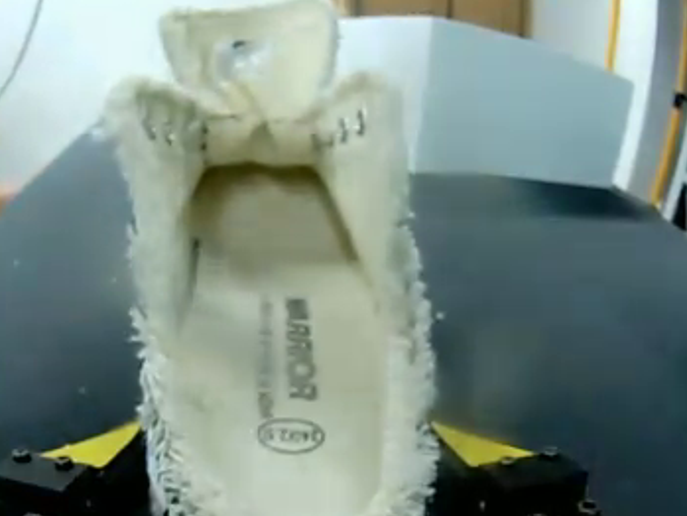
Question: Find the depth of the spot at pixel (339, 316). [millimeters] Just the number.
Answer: 134

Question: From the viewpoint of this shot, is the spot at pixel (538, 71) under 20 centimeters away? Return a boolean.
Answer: False

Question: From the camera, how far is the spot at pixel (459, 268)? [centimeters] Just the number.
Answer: 23.3

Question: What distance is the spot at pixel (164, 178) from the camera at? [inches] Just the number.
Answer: 4.7

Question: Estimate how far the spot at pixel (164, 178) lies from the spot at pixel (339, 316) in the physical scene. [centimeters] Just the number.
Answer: 7.1

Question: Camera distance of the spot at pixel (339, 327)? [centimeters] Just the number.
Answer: 13.1

